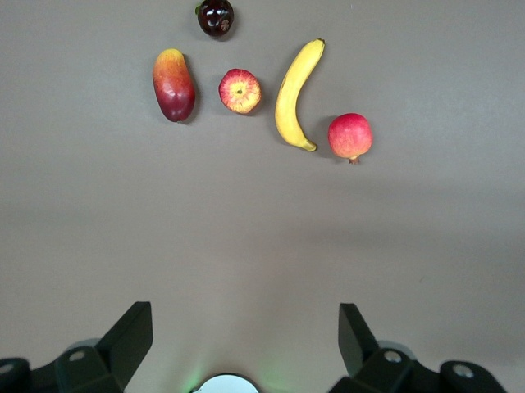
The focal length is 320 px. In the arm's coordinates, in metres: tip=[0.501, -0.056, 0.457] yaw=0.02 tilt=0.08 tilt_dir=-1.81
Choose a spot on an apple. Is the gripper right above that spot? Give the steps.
Apple: at (239, 88)
Going straight down, the gripper lands at: (264, 192)
Error right in the picture ≈ -0.035 m
Error up in the picture ≈ 0.185 m
Picture right, in the arm's axes = (cos(yaw), sin(yaw)) = (cos(0.02), sin(0.02)) = (1.000, 0.020)
Picture up, in the arm's axes = (-sin(yaw), cos(yaw)) = (-0.020, 1.000)
Move = error right * picture right + error up * picture up = -0.035 * (1.000, 0.020) + 0.185 * (-0.020, 1.000) = (-0.039, 0.184) m
Goal = tip + move = (0.501, -0.056) + (-0.039, 0.184) = (0.462, 0.128) m
Length of the move = sqrt((-0.039)^2 + 0.184^2) = 0.188 m
Lined up (within 0.02 m)? 0.188 >= 0.02, so no
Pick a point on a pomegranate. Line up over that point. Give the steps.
Pomegranate: at (350, 138)
Going straight down, the gripper lands at: (264, 192)
Error right in the picture ≈ 0.147 m
Error up in the picture ≈ 0.098 m
Picture right, in the arm's axes = (cos(yaw), sin(yaw)) = (cos(0.02), sin(0.02)) = (1.000, 0.020)
Picture up, in the arm's axes = (-sin(yaw), cos(yaw)) = (-0.020, 1.000)
Move = error right * picture right + error up * picture up = 0.147 * (1.000, 0.020) + 0.098 * (-0.020, 1.000) = (0.145, 0.101) m
Goal = tip + move = (0.501, -0.056) + (0.145, 0.101) = (0.646, 0.045) m
Length of the move = sqrt(0.145^2 + 0.101^2) = 0.177 m
Lined up before moving (within 0.02 m)? 0.177 >= 0.02, so no
